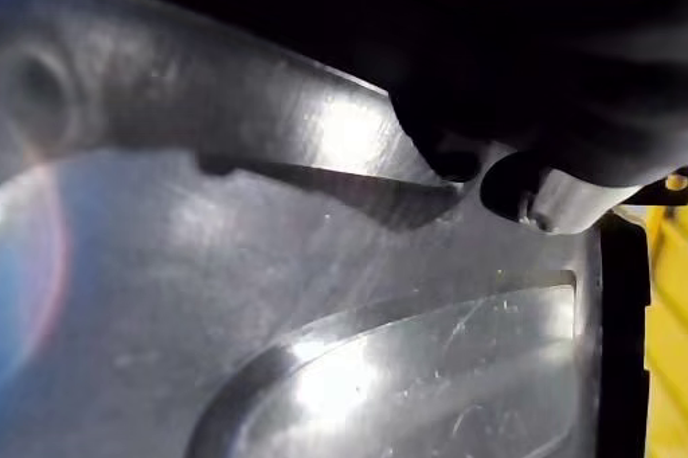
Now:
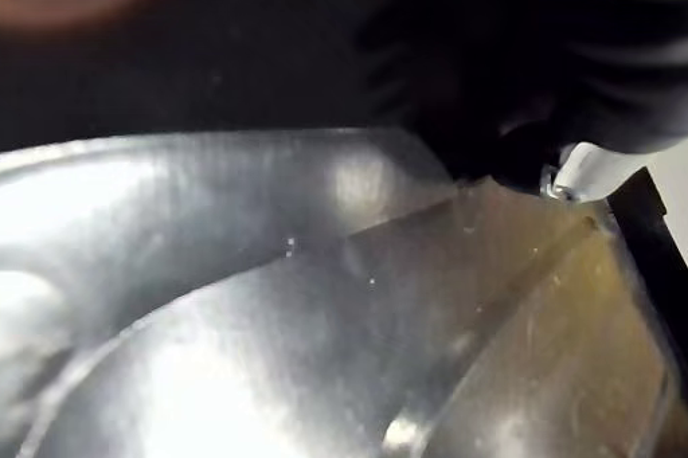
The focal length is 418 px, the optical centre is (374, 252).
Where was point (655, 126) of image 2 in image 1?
on the gripper
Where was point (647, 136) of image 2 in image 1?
on the gripper
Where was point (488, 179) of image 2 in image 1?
on the gripper
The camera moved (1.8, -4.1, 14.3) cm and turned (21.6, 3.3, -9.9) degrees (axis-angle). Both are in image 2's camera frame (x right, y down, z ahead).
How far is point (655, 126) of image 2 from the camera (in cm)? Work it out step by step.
In image 1: it moves with the camera, so can't triangulate
Depth by eye: about 6.1 cm
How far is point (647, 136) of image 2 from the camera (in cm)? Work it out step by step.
In image 1: it moves with the camera, so can't triangulate
Depth by eye: about 6.3 cm
